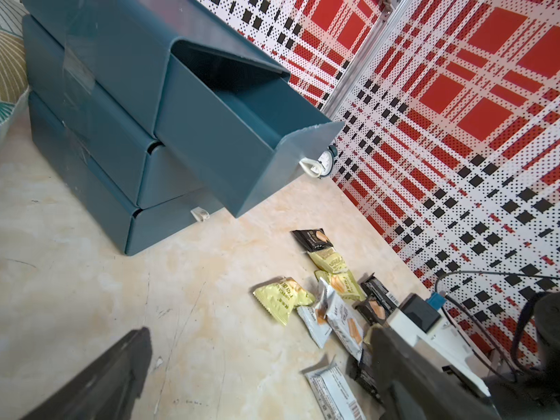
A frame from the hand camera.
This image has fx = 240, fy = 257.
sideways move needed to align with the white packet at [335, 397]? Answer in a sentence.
The left-right offset of the white packet at [335, 397] with respect to the end effector is 0.088 meters right.

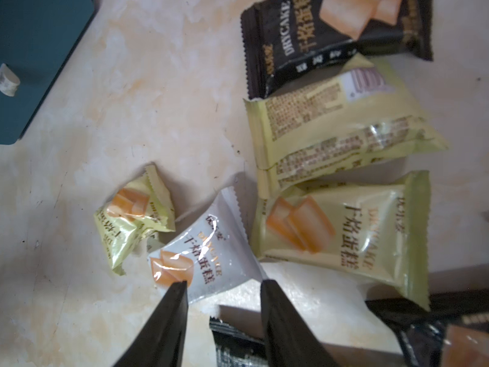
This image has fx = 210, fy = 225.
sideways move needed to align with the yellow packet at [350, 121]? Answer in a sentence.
The left-right offset of the yellow packet at [350, 121] with respect to the end effector is 0.053 meters right.

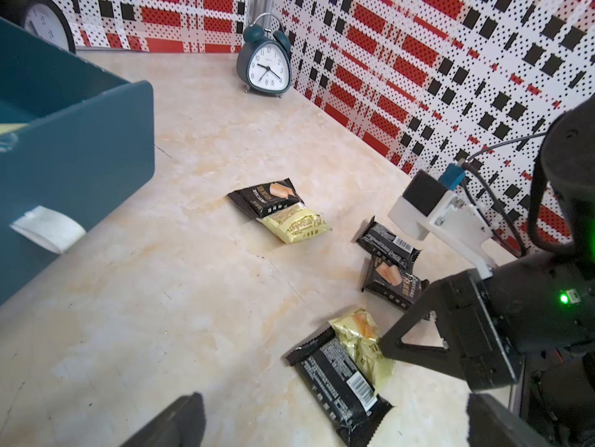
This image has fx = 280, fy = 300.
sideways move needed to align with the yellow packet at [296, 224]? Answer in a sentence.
The left-right offset of the yellow packet at [296, 224] with respect to the end effector is 0.039 meters left.

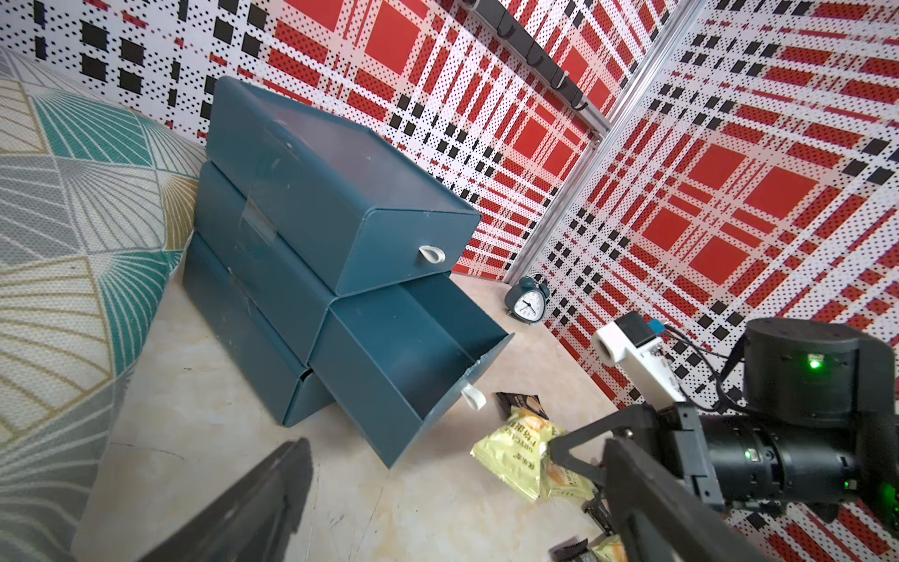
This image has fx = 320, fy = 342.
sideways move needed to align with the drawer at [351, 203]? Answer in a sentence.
The left-right offset of the drawer at [351, 203] with respect to the end effector is 0.070 meters left.

